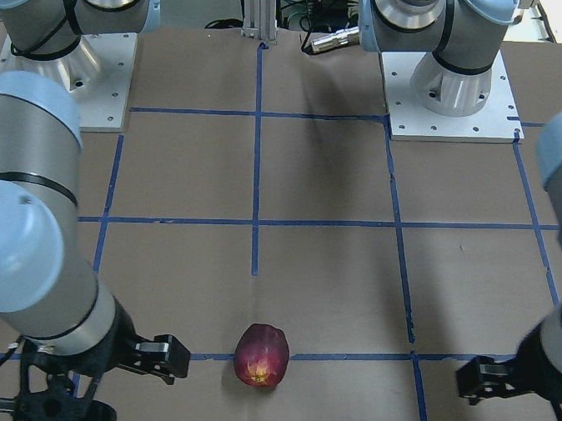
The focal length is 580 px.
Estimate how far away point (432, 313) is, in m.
0.90
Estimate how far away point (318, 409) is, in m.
0.82
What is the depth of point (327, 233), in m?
0.97
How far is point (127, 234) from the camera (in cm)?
94.6
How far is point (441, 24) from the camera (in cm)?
93.6
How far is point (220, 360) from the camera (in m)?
0.85
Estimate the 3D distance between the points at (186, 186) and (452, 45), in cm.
50.7
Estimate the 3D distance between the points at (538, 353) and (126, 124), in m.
0.83
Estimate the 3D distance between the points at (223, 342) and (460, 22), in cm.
63.6
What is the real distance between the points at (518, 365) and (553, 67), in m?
0.89
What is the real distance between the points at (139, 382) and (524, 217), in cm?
68.3
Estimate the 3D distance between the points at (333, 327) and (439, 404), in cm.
18.9
